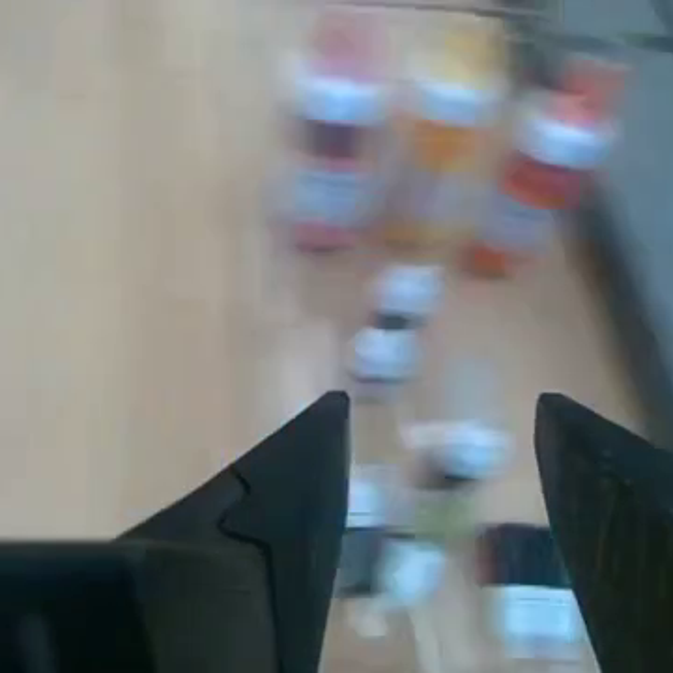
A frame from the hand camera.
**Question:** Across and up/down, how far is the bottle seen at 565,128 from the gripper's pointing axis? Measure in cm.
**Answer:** Go 6.2 cm right and 4.9 cm up.

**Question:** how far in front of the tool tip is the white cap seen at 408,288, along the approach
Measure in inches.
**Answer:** 5.4 in or so.

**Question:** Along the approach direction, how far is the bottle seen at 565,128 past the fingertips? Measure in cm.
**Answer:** Around 15.7 cm forward.

